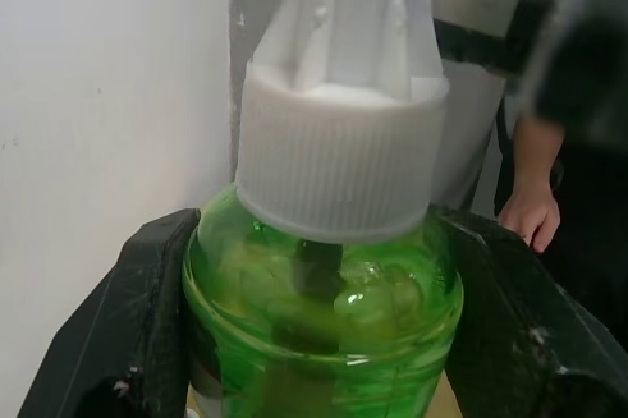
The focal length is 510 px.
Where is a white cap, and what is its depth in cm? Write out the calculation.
Pixel: (348, 87)
Opposite edges: (257, 49), (440, 63)
Size in the image = sqrt((440 - 257)^2 + (63 - 49)^2) = 184 px
True size: about 2.2 cm
Distance = focal length * true size / size in the image = 510 * 2.2 / 184 = 6.1 cm
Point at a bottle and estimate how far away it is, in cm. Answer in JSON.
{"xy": [360, 364], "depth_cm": 6.5}
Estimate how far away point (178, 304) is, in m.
0.072
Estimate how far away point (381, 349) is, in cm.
6.5
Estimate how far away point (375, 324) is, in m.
0.066
